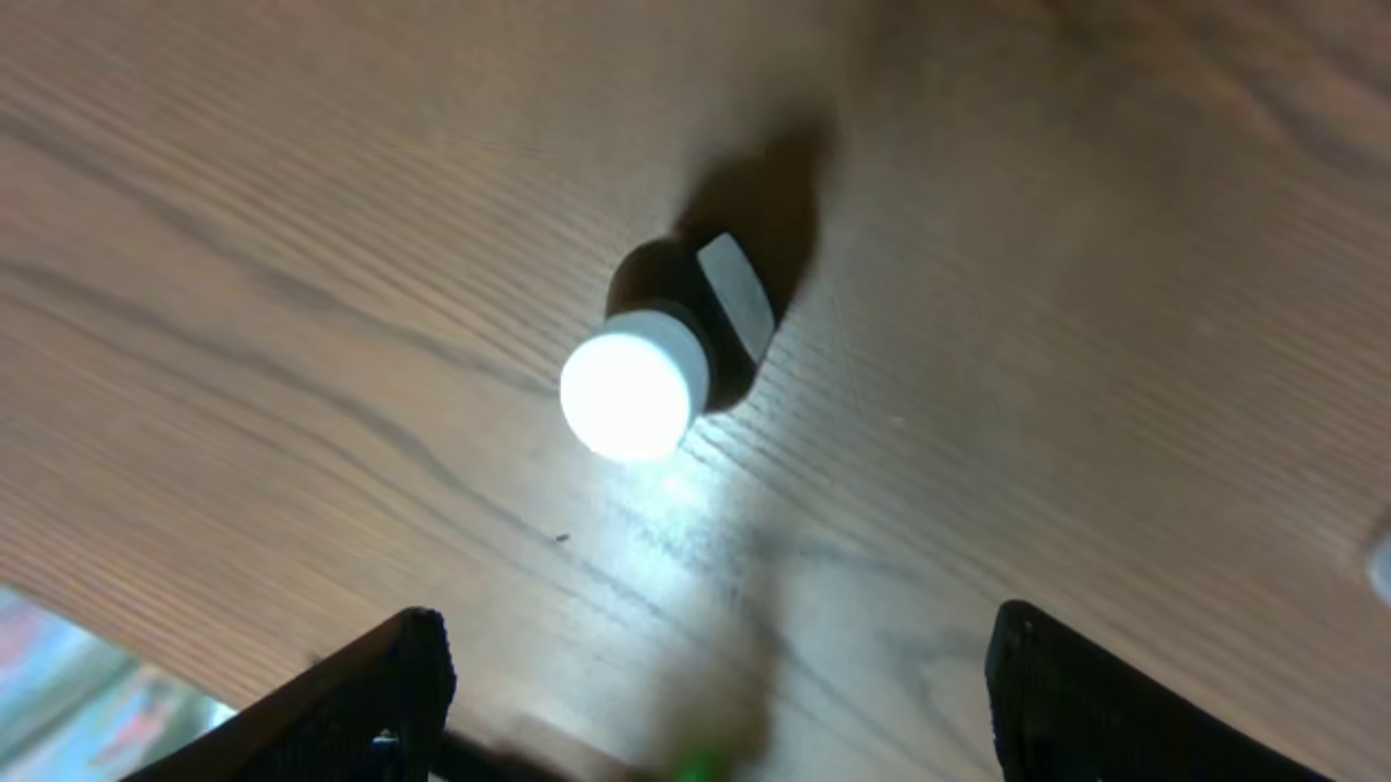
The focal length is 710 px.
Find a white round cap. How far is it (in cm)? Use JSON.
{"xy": [635, 376], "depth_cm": 14.3}
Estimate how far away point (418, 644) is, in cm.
8.3
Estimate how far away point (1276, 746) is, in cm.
26.1
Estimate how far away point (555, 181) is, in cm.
24.6
